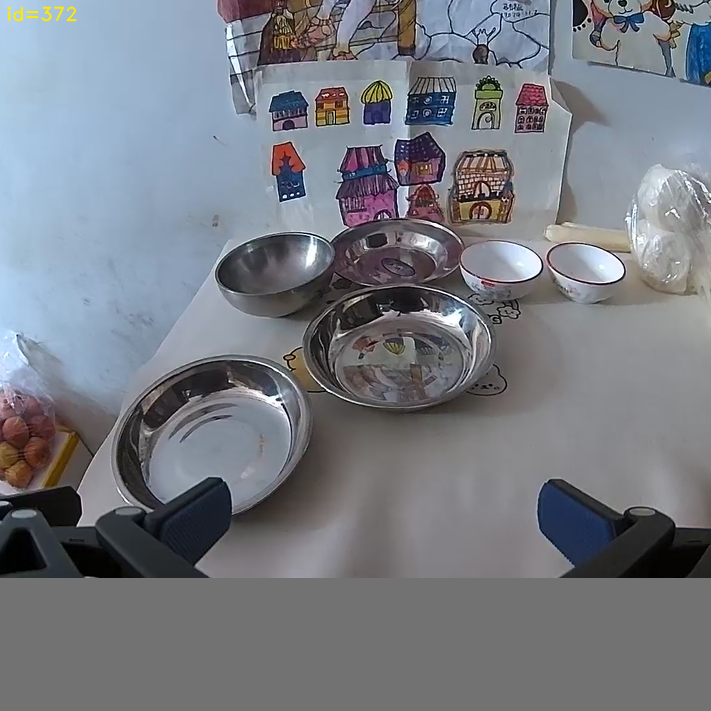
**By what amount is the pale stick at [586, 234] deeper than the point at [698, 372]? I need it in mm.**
180

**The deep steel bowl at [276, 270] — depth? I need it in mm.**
512

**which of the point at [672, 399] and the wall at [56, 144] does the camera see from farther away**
wall at [56, 144]

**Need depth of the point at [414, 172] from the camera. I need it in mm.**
571

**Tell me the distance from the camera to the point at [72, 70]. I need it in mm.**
542

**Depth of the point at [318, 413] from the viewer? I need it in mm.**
378

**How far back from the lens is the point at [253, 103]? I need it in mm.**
549

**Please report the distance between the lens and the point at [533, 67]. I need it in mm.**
475

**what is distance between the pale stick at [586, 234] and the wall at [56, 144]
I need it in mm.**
760

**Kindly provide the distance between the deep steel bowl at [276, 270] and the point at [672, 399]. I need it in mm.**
412

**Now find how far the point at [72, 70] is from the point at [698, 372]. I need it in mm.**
839

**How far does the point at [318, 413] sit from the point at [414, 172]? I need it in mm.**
326

